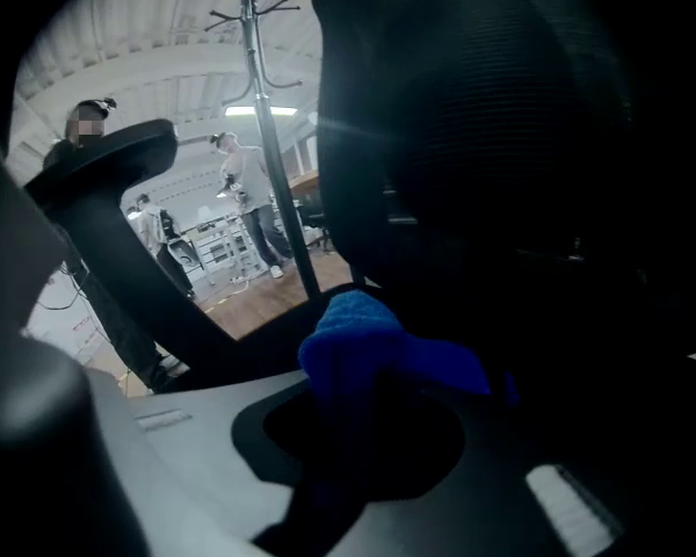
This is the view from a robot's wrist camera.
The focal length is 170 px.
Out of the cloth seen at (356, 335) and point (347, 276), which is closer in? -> the cloth seen at (356, 335)
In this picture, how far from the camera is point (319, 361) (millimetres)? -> 77 millimetres
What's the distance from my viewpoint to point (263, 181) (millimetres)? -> 1453 millimetres
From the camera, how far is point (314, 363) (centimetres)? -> 7.7 centimetres
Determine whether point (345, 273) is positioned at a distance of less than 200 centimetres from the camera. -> yes
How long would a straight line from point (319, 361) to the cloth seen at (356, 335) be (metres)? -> 0.021 metres
